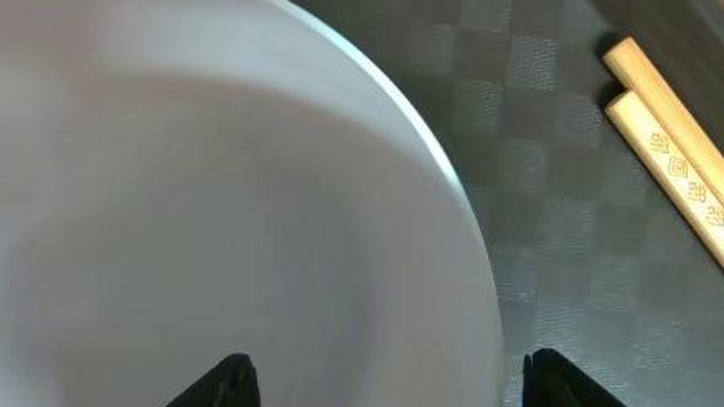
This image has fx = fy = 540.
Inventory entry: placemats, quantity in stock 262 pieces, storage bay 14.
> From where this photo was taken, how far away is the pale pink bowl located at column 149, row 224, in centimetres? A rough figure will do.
12 centimetres
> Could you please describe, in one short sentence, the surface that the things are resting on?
They are resting on a dark grey surface with a woven-looking checkered pattern.
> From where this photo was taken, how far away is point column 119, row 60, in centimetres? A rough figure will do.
11 centimetres
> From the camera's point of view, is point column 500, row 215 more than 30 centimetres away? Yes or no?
no
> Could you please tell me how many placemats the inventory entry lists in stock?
262 pieces
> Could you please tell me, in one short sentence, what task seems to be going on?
The gripper seems to be reaching toward or handling a large, pale, round bowl.
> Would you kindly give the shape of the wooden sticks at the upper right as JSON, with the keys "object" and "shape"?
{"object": "wooden sticks", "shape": "long and straight"}
